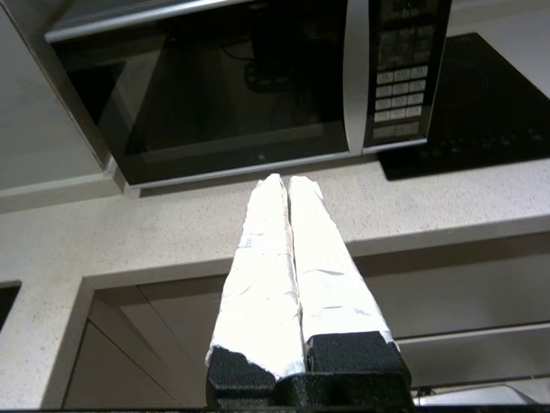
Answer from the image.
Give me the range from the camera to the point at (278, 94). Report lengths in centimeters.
52 cm
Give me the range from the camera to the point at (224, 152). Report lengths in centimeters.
59 cm
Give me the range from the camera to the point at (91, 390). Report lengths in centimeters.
55 cm
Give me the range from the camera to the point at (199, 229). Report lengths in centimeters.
58 cm
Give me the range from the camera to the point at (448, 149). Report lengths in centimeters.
61 cm
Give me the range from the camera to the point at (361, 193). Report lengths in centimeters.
58 cm
